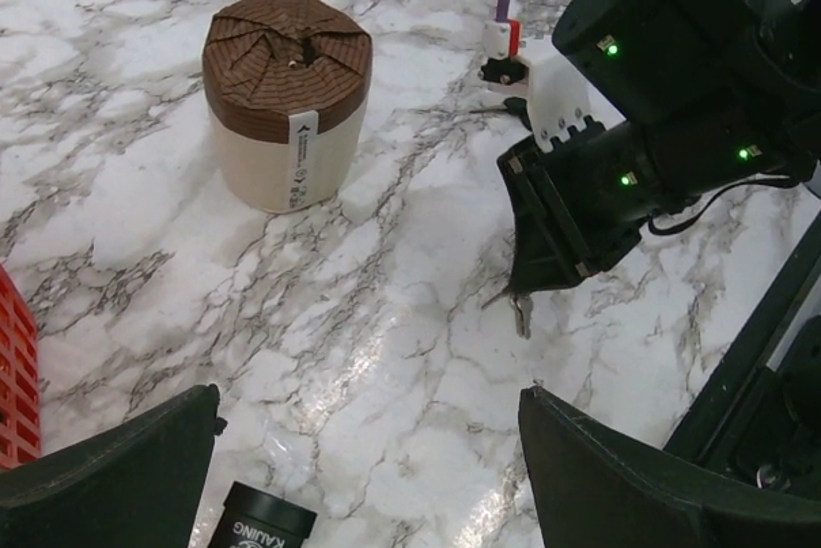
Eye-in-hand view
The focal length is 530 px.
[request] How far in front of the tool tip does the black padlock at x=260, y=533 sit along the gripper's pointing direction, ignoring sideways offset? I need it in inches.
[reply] 1.2 inches along the approach axis.
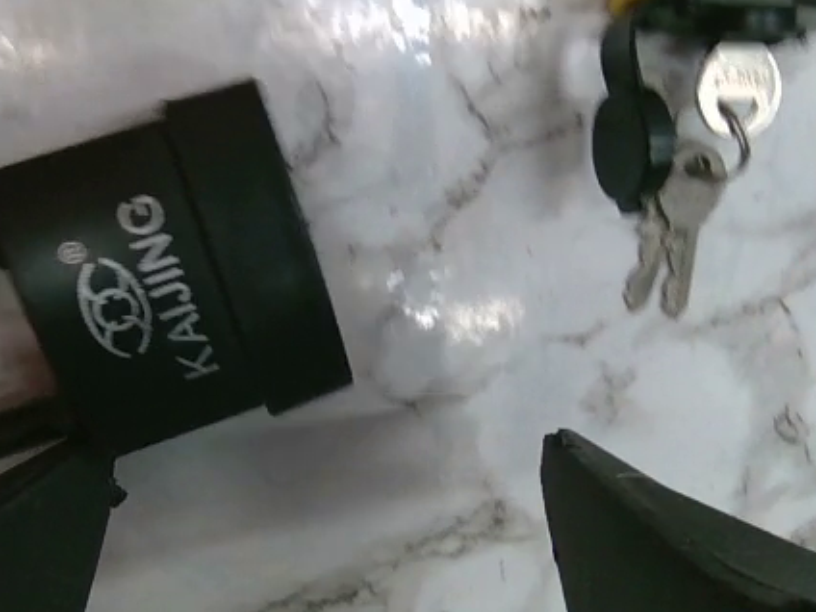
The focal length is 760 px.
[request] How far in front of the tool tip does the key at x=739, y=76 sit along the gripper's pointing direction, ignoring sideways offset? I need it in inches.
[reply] 2.3 inches along the approach axis.
